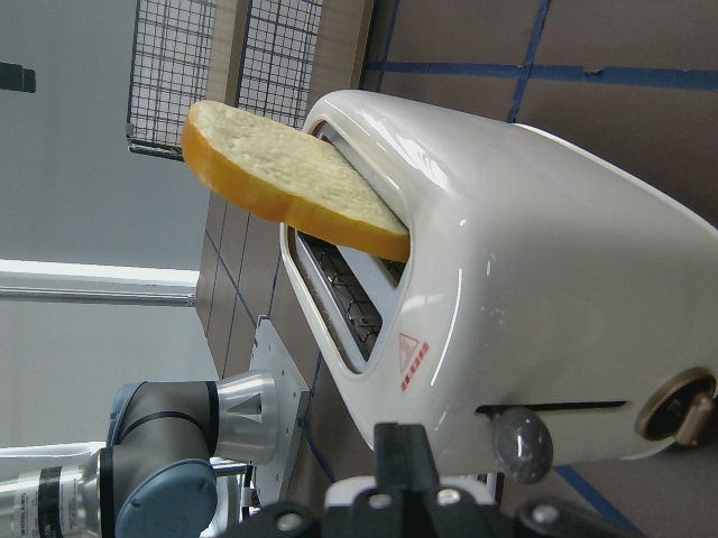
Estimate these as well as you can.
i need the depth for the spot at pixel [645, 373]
21 centimeters
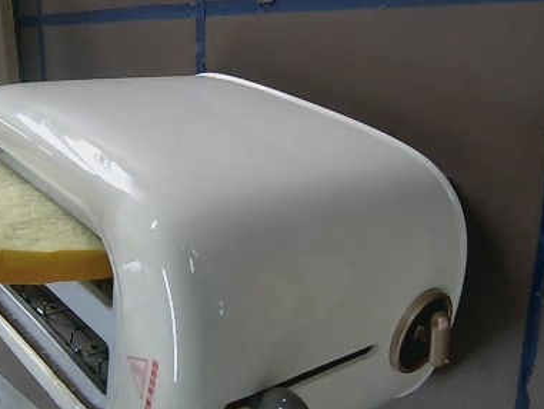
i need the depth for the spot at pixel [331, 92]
36 centimeters
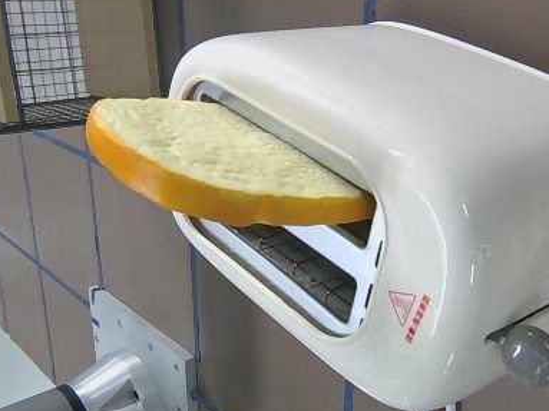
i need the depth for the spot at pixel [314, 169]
29 centimeters
